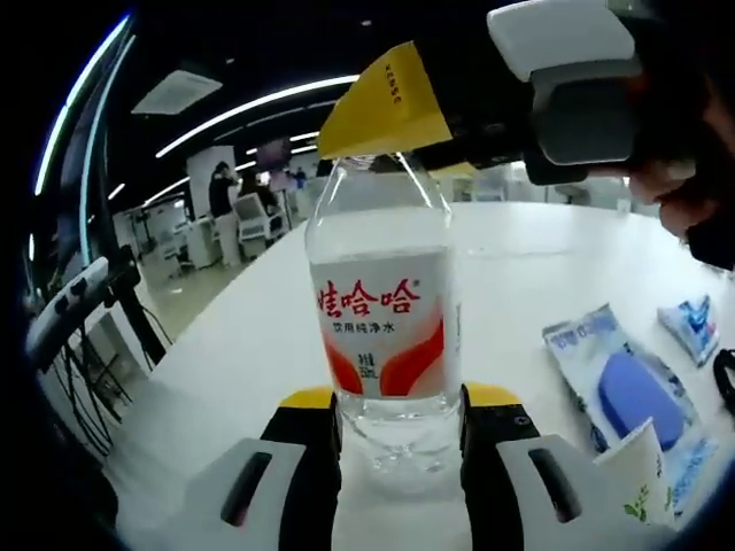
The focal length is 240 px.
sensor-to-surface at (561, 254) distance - 37.6 centimeters
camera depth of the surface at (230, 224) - 259.6 centimeters
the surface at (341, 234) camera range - 7.5 centimeters
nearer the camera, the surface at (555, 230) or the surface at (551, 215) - The surface at (555, 230)
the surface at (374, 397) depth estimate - 8.4 centimeters
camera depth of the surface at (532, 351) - 18.5 centimeters
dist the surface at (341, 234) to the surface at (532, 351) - 19.5 centimeters
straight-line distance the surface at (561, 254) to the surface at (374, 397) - 44.6 centimeters
